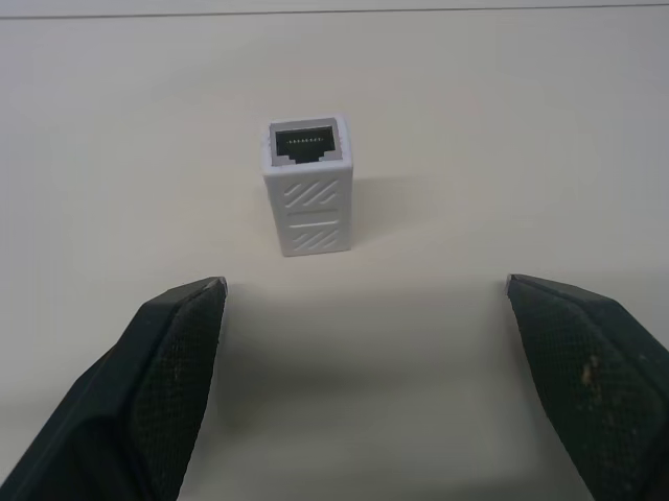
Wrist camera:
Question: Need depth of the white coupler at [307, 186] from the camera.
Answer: 3.6 in

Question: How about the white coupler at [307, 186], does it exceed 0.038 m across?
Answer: no

